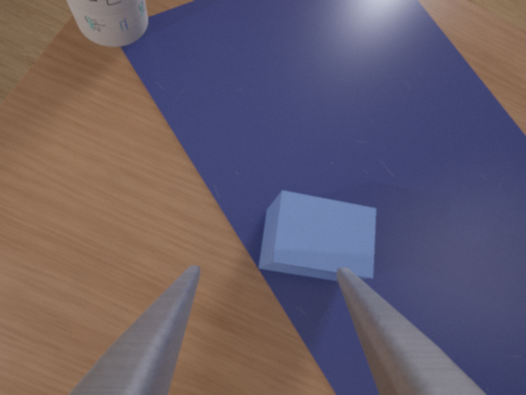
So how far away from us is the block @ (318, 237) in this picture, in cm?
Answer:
20.2
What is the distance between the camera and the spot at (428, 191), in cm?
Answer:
28.2
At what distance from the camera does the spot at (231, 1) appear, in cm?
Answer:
29.9
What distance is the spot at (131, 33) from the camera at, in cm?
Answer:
26.3
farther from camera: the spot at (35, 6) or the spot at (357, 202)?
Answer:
spot at (35, 6)
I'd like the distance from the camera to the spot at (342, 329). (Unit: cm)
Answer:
23.9
